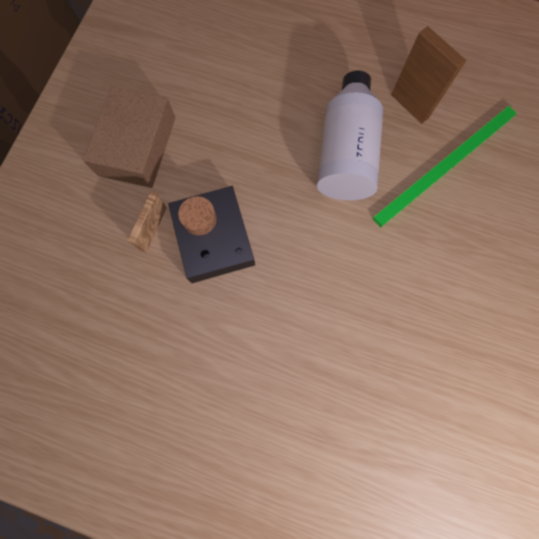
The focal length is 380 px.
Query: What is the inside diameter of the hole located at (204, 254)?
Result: 0.9 cm
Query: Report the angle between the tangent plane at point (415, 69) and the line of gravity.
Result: 0 deg
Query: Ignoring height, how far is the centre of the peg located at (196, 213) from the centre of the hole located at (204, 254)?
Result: 3.6 cm
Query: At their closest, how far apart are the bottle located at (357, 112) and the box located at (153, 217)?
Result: 15.7 cm
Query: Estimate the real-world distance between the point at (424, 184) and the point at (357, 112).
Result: 10.7 cm
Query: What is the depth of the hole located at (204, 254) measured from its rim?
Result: 1.6 cm
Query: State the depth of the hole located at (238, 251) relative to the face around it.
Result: 0.5 cm
